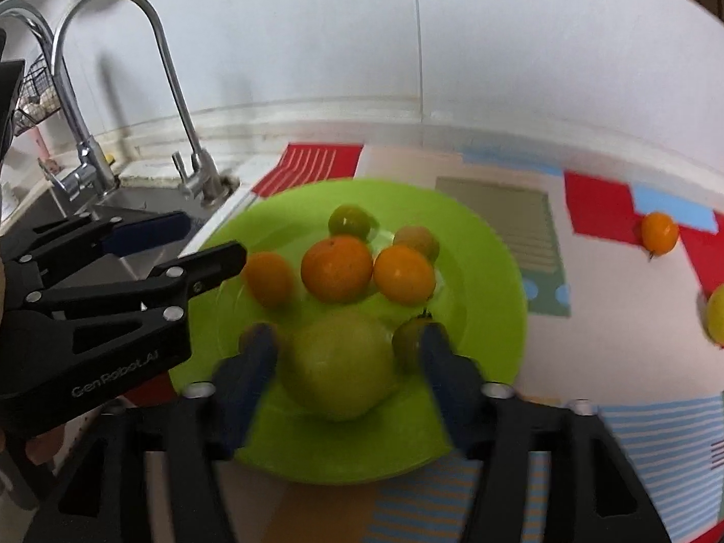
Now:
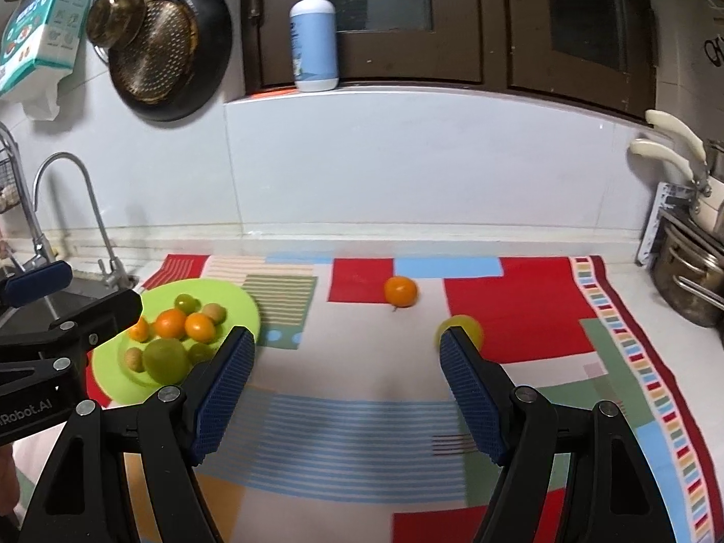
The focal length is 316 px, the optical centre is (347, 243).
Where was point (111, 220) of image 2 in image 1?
[193, 101]
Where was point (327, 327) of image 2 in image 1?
[595, 278]
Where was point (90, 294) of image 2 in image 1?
[158, 208]
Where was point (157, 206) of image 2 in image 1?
[273, 73]
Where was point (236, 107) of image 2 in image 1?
out of view
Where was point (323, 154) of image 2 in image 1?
[565, 19]
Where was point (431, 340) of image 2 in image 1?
[693, 309]
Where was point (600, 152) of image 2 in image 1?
out of view
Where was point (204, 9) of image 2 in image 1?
out of view
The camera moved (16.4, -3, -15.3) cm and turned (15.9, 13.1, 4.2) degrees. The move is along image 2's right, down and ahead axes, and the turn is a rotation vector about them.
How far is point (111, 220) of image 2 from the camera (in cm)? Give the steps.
In image 1: (193, 101)
Lens distortion: too large to triangulate
Depth by eye ≈ 50.5 cm
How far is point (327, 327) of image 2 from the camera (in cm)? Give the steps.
In image 1: (595, 278)
Lens distortion: too large to triangulate
Depth by eye ≈ 35.6 cm
